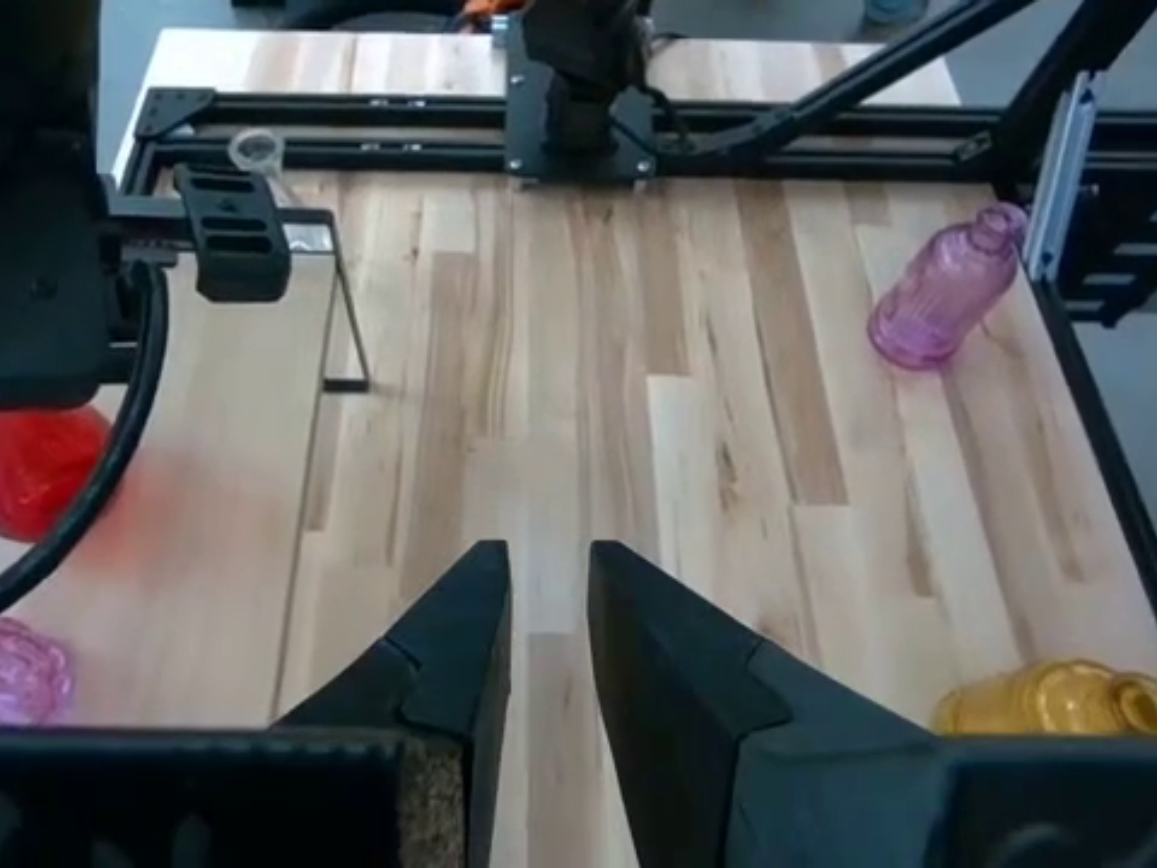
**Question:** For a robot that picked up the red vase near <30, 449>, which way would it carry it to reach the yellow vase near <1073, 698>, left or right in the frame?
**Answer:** right

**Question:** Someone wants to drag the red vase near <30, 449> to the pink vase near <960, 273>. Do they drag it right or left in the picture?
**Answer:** right

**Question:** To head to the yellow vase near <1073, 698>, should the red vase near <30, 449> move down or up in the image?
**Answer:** down

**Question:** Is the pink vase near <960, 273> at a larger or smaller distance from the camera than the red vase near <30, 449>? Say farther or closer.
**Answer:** farther

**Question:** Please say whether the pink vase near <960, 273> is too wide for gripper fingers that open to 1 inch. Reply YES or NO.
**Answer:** YES

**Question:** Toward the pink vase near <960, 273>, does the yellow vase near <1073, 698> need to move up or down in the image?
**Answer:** up

